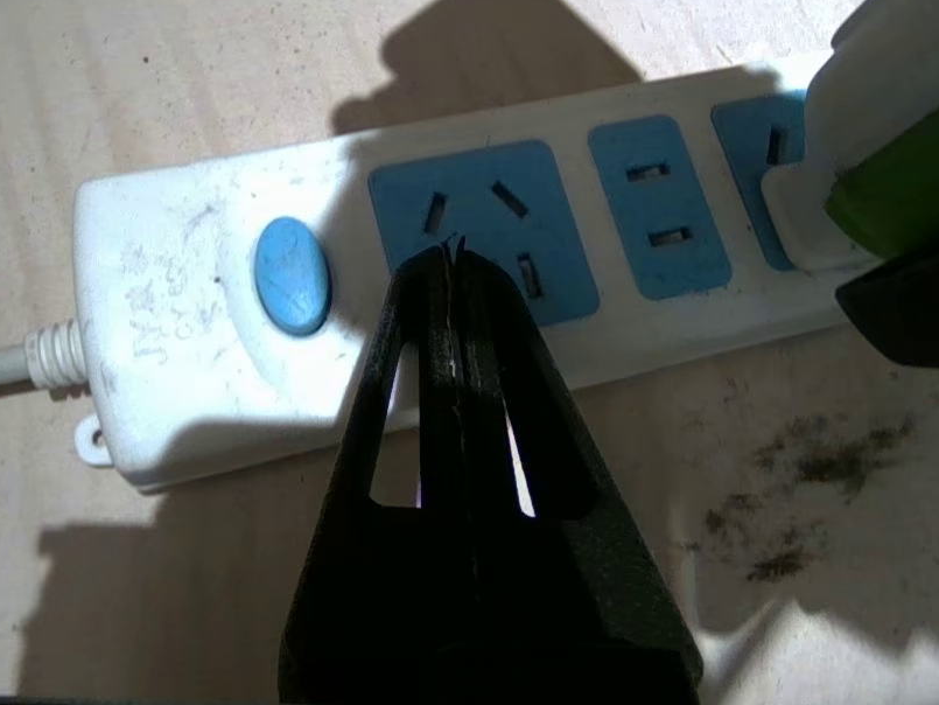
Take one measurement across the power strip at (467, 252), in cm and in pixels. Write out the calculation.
Real size ≈ 13.8 cm
Endpoints: (83, 345), (808, 171)
Apparent size = √((808 − 83)² + (345 − 171)²) = 746 px
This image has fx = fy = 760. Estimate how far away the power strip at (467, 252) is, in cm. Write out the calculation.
Depth = focal length × real size ÷ apparent size = 760 × 13.8 ÷ 746 = 14.1 cm
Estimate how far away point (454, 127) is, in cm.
14.6
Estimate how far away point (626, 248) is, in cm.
14.2
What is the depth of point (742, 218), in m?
0.145
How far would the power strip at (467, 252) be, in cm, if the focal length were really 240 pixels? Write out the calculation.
Depth = focal length × real size ÷ apparent size = 240 × 13.8 ÷ 746 = 4.4 cm
